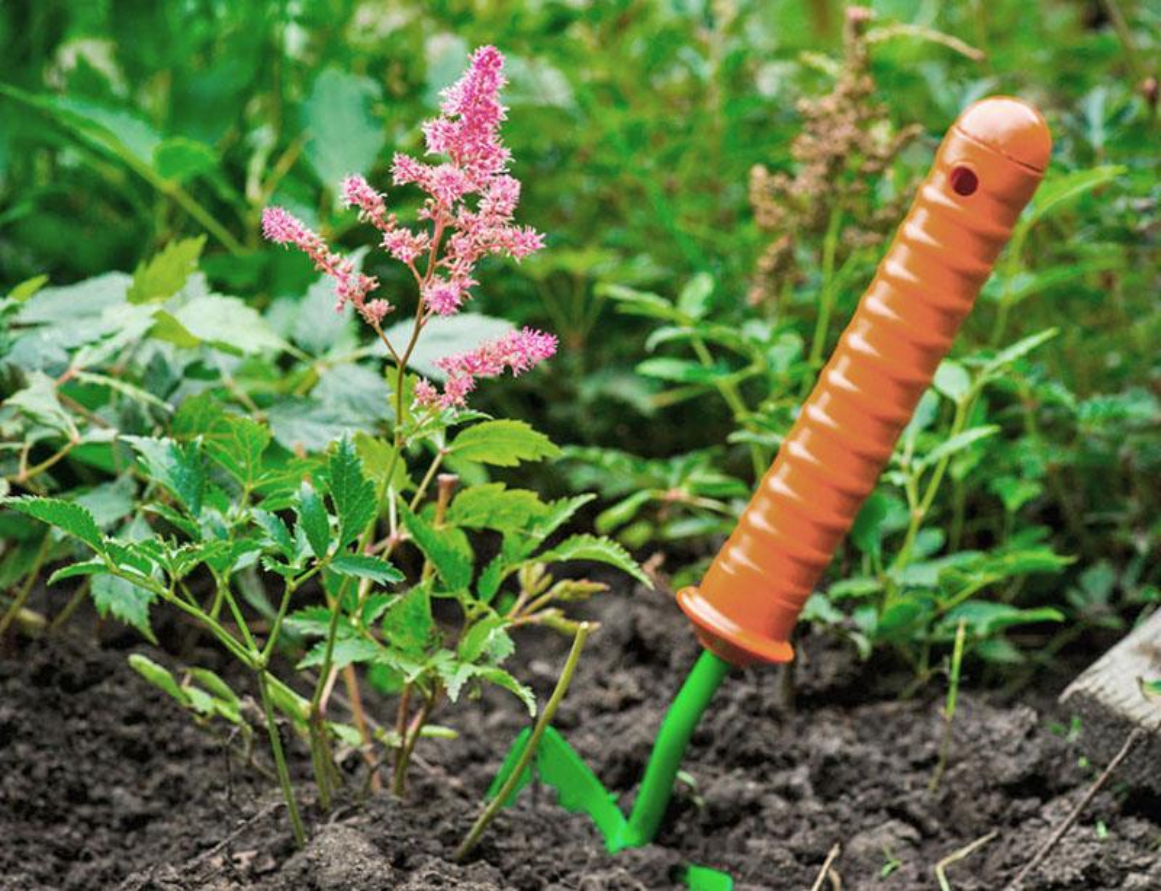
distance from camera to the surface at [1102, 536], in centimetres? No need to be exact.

about 64 centimetres

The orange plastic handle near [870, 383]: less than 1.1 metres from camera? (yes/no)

yes

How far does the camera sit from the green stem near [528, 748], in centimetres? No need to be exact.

about 47 centimetres

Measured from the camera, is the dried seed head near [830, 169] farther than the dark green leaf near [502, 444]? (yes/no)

yes

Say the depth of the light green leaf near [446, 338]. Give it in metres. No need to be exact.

about 0.54 metres

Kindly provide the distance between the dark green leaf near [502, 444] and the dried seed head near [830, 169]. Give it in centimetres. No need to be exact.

about 17 centimetres

